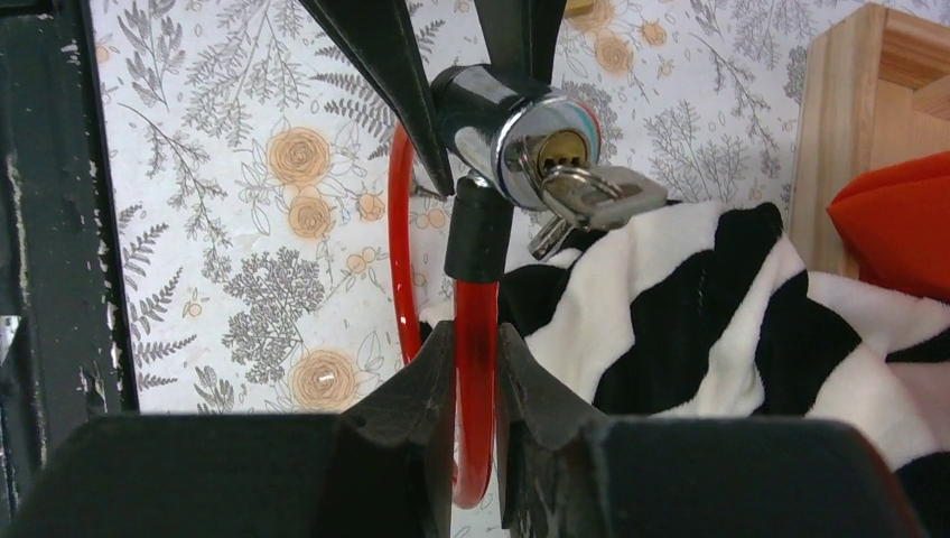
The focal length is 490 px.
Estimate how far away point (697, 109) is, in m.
0.37
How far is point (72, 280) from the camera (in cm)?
28.9
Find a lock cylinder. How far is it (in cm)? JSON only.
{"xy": [515, 128], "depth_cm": 9.6}
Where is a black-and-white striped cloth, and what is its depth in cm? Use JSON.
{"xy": [678, 318], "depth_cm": 25.4}
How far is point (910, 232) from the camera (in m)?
0.25
